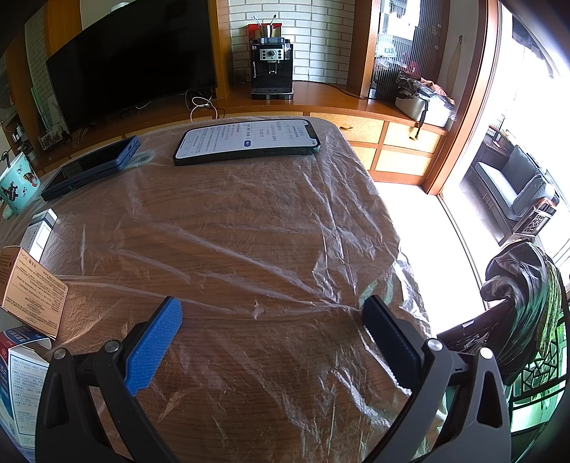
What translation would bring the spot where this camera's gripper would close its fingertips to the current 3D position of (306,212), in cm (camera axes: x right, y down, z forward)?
(2.1, -5.5, 2.0)

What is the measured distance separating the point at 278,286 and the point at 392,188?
1.466 meters

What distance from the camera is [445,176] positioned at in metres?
1.106

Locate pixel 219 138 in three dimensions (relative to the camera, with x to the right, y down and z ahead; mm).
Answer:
(-56, -103, 201)

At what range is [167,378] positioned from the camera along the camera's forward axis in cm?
8.7

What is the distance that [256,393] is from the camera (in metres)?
0.086

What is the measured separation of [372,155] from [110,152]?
4.247 ft

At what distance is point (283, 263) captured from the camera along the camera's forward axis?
12.6 centimetres

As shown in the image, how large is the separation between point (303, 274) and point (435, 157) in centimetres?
152.4

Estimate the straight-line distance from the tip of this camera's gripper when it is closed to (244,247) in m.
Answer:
0.037

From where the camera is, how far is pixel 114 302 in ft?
0.360

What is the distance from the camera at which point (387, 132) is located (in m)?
1.003

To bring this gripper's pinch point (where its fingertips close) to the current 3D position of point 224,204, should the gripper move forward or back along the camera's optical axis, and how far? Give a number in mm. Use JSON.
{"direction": "forward", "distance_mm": 26}

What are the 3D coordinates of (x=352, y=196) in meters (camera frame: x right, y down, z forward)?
(0.060, -0.033, 0.159)

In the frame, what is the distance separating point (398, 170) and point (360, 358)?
1.455 metres

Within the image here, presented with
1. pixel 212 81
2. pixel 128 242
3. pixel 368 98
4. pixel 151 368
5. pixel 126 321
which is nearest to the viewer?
pixel 151 368

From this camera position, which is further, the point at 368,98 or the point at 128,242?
the point at 368,98

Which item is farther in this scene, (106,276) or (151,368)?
(106,276)

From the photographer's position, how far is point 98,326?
0.099 metres

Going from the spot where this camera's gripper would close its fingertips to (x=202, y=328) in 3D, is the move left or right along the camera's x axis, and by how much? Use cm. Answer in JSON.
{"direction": "left", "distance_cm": 3.9}

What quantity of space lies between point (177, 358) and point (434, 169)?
1629 mm

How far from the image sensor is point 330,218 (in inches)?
5.75

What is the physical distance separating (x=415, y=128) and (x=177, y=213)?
4.409 feet

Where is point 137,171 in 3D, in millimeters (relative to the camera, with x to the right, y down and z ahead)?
(-142, -70, 187)

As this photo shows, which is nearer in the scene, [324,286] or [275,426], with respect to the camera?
[275,426]

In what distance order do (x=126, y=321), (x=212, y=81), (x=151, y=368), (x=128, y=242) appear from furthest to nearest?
1. (x=212, y=81)
2. (x=128, y=242)
3. (x=126, y=321)
4. (x=151, y=368)

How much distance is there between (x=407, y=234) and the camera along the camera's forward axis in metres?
1.079
